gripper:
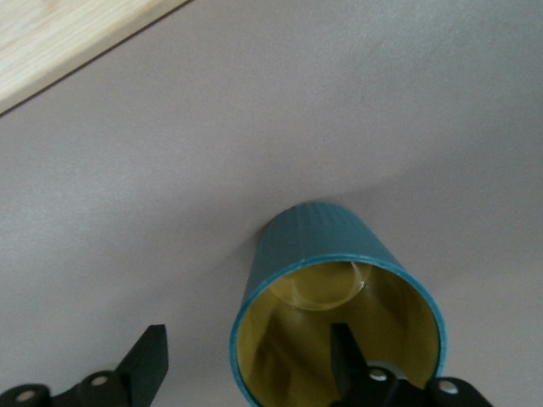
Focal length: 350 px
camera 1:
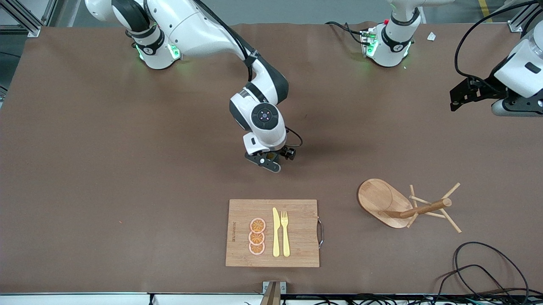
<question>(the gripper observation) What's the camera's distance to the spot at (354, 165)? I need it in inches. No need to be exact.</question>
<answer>8 inches</answer>
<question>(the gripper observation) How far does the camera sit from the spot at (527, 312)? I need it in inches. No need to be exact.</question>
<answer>8 inches</answer>
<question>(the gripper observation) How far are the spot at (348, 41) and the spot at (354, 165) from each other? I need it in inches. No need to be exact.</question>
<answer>3 inches</answer>
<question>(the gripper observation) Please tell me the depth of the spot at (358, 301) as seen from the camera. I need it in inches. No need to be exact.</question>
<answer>8 inches</answer>
